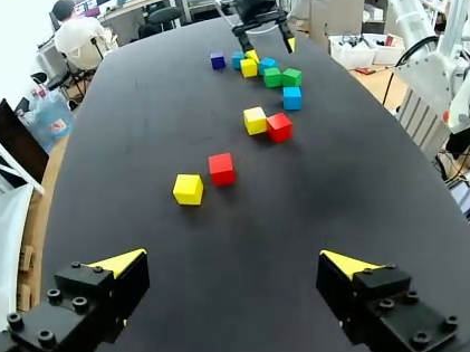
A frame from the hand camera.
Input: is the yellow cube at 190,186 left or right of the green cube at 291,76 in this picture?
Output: left
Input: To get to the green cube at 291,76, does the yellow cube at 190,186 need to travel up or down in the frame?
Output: up
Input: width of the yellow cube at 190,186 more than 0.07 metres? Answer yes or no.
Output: No.
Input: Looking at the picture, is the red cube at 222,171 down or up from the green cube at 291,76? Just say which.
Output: down
